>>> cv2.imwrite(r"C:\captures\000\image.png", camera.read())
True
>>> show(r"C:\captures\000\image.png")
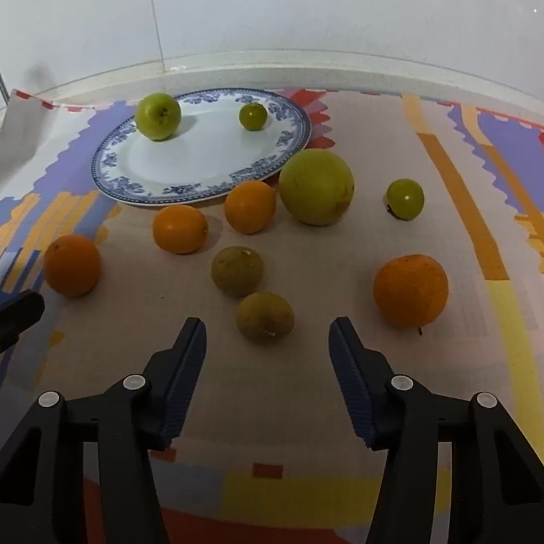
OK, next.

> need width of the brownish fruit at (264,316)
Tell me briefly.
roughly 2.8 centimetres
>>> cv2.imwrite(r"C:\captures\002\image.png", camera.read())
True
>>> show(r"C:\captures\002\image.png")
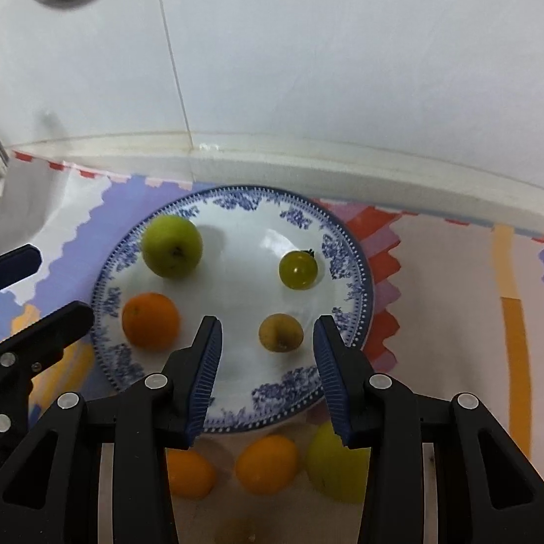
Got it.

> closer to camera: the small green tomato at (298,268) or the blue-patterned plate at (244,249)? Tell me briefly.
Closer: the small green tomato
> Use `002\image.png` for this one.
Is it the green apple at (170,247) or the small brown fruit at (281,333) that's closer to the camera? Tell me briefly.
The small brown fruit, by the look of it.
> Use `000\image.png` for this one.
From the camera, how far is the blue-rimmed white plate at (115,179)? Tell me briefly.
It's 23.9 centimetres away.
